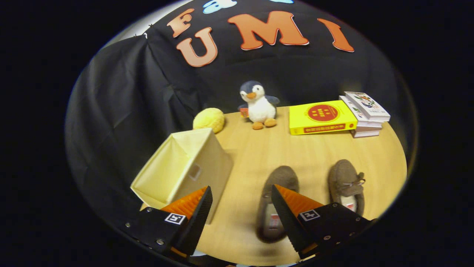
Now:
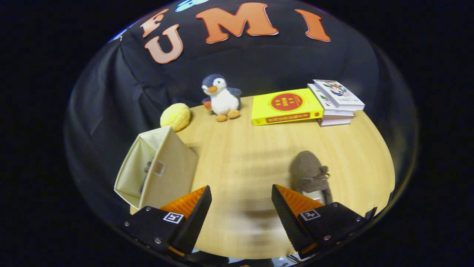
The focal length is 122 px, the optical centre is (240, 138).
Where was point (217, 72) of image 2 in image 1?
[254, 79]
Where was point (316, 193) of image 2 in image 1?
[351, 198]
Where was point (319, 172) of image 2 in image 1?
[356, 178]
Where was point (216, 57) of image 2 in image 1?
[251, 65]
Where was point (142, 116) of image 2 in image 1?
[171, 117]
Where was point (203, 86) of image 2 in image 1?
[242, 91]
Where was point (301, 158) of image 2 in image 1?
[339, 166]
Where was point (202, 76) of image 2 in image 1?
[238, 82]
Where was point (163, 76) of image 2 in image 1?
[196, 79]
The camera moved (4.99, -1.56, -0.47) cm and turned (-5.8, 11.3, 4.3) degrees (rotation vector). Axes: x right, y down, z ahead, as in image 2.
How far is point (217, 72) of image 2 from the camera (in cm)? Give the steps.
In image 1: (254, 79)
Lens distortion: too large to triangulate
Estimated depth ≈ 59.0 cm
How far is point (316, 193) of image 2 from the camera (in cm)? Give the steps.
In image 1: (351, 198)
Lens distortion: too large to triangulate
Estimated depth ≈ 19.7 cm
